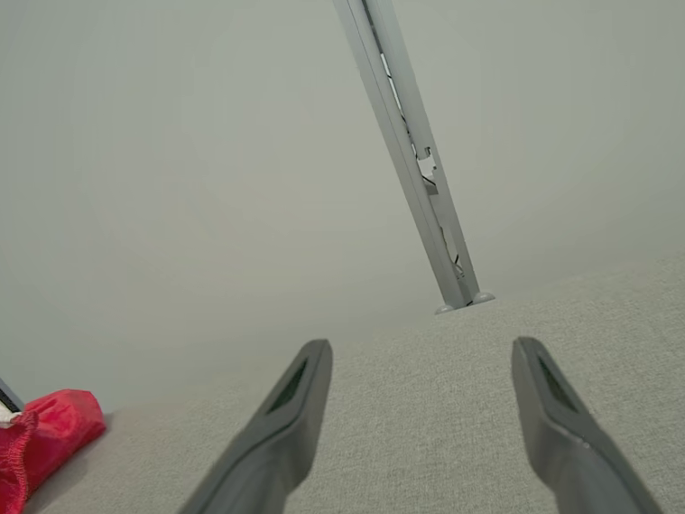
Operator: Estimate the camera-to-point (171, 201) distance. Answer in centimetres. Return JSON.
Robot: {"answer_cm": 77.2}
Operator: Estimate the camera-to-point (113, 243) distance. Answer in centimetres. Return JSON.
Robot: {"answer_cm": 82.7}
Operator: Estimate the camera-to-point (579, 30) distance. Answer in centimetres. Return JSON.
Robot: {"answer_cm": 55.2}
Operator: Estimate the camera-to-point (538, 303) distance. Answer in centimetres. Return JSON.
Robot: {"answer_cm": 39.9}
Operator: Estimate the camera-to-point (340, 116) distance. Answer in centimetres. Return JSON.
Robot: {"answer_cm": 66.2}
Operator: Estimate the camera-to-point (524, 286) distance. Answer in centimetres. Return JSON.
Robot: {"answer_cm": 70.9}
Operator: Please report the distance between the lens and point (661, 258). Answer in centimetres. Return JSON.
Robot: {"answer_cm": 38.4}
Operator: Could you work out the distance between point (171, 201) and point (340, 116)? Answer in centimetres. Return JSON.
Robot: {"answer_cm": 31.4}
